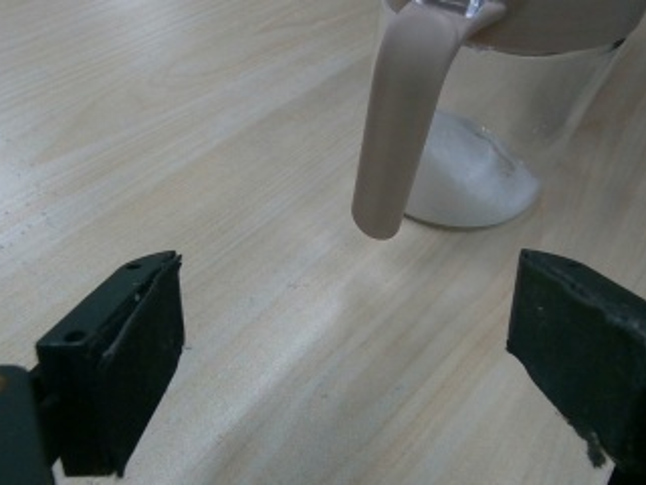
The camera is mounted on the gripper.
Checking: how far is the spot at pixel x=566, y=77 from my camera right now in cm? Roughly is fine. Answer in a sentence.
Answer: The range from the camera to the spot at pixel x=566, y=77 is 13 cm.
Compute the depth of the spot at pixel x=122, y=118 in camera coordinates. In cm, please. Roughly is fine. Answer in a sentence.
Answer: The z-distance from the camera to the spot at pixel x=122, y=118 is 22 cm.
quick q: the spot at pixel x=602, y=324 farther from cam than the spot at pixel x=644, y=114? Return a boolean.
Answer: False
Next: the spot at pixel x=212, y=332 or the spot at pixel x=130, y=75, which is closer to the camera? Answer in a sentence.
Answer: The spot at pixel x=212, y=332 and the spot at pixel x=130, y=75 differ in depth, and the closer of them is the spot at pixel x=212, y=332.
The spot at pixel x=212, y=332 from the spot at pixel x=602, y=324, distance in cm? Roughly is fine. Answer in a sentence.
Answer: The Euclidean distance from the spot at pixel x=212, y=332 to the spot at pixel x=602, y=324 measures 11 cm.
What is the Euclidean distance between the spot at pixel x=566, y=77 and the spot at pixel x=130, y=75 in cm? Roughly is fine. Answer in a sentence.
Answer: From the spot at pixel x=566, y=77 to the spot at pixel x=130, y=75 it is 22 cm.
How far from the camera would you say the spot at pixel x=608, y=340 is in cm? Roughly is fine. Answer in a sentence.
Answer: The spot at pixel x=608, y=340 appears at a camera distance of 7 cm.
